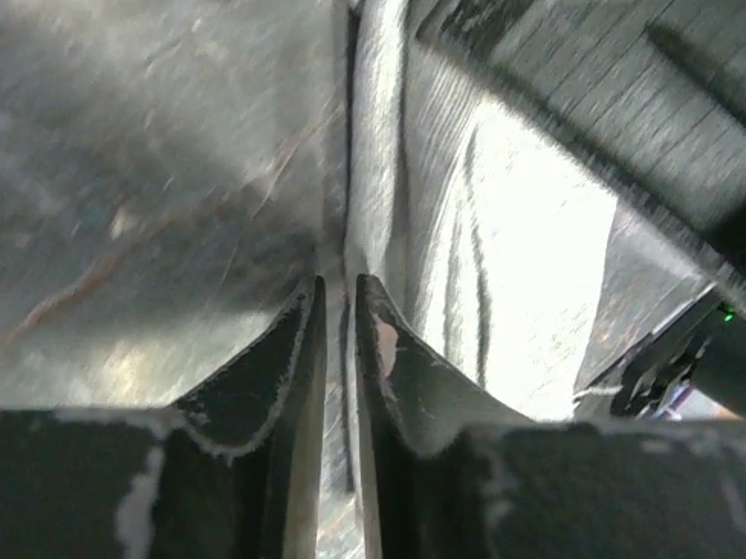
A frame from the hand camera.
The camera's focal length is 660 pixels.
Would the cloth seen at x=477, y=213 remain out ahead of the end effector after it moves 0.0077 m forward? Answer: Yes
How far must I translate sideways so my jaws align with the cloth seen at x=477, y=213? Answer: 0.033 m right, approximately.
